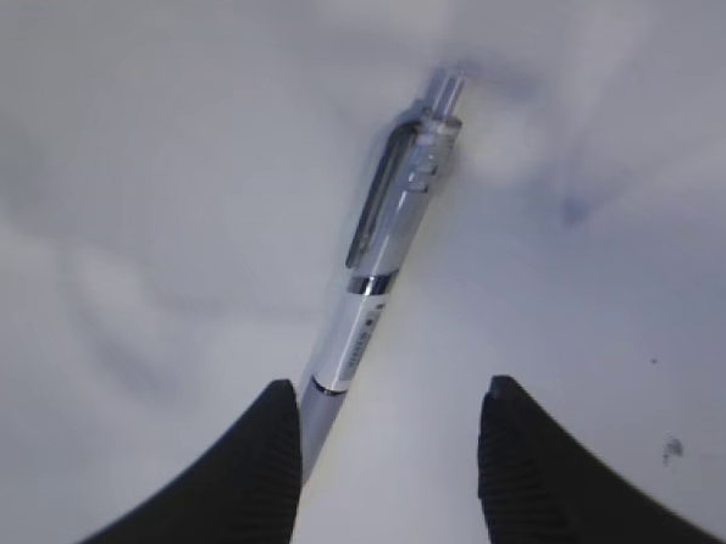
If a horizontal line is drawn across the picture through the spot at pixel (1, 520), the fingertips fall above it.
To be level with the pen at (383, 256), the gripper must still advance 1.8 inches.
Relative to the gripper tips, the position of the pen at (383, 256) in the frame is higher.
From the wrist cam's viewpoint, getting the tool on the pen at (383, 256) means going up.
